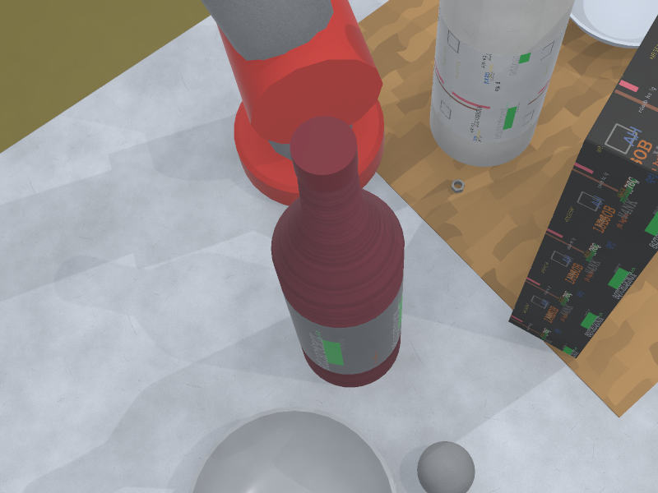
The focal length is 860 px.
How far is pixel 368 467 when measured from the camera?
59.7 cm

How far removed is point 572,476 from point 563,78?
0.333 meters

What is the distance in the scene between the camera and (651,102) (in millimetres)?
404

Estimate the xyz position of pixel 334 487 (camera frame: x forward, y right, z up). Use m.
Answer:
(0.613, 0.004, -0.172)

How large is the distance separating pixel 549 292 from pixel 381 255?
0.159 meters

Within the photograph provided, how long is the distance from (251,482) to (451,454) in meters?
0.145

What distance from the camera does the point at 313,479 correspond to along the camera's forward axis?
2.024 ft

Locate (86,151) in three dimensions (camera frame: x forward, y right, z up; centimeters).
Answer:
(73.9, -20.8, 8.2)

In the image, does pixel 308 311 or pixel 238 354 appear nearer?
pixel 308 311

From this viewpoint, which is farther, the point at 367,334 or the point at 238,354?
the point at 238,354

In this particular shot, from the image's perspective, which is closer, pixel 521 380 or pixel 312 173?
pixel 312 173

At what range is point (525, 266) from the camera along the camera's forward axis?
2.204ft

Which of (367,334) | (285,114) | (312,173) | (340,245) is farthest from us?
(285,114)

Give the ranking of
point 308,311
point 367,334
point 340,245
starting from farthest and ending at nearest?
point 367,334 > point 308,311 > point 340,245

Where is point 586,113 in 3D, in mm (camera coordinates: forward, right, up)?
(721, 216, 111)

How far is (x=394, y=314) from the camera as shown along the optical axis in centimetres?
53.9

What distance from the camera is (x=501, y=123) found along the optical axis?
0.645m

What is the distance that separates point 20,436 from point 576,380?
41.7cm

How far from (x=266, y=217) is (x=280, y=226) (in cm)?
22.6

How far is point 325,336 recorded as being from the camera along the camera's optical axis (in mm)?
528

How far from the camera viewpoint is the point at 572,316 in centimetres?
57.9

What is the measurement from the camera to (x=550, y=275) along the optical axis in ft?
1.785

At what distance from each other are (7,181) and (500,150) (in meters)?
0.413
